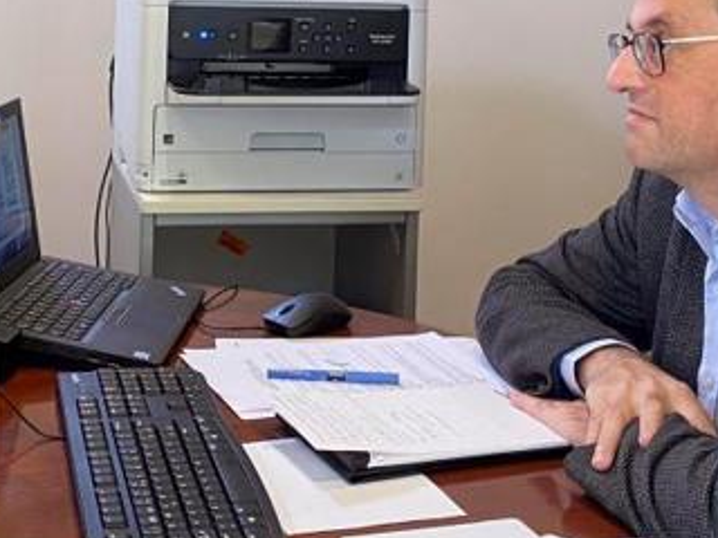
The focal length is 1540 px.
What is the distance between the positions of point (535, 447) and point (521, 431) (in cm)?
4

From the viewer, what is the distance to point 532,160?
341 centimetres

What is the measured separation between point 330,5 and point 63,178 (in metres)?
0.90

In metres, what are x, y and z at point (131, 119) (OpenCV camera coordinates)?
(-0.38, -0.25, 2.53)

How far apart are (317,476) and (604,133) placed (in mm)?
2179

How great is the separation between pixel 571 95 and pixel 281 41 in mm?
1097

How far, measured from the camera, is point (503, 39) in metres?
3.31

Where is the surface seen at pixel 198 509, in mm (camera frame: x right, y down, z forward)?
(-129, 194, 1246)

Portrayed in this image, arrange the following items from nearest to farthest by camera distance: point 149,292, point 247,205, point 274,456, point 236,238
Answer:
point 274,456 → point 149,292 → point 247,205 → point 236,238

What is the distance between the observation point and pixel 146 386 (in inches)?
61.1

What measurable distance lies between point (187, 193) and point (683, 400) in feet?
3.82

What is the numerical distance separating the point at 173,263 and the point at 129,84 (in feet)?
1.74

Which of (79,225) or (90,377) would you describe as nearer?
(90,377)

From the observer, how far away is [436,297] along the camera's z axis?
3.41 metres

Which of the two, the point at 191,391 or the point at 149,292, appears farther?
the point at 149,292

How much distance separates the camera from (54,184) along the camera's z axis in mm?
3135

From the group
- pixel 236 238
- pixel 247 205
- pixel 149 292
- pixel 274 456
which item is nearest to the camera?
pixel 274 456

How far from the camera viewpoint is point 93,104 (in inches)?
123

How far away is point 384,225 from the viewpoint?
2685 mm

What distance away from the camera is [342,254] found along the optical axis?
3010 mm

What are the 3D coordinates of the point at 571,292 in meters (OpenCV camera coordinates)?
(0.26, 0.03, 1.90)

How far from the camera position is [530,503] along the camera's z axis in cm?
138

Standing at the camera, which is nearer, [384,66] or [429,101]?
[384,66]
